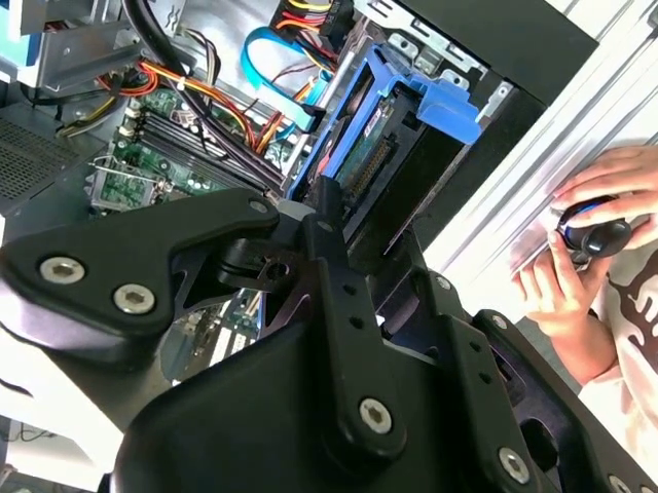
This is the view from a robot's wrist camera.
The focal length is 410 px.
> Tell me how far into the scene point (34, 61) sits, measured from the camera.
I'd say 22.1 cm.
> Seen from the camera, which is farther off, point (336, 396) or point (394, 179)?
The farther one is point (394, 179).
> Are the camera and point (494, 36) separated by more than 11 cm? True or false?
true
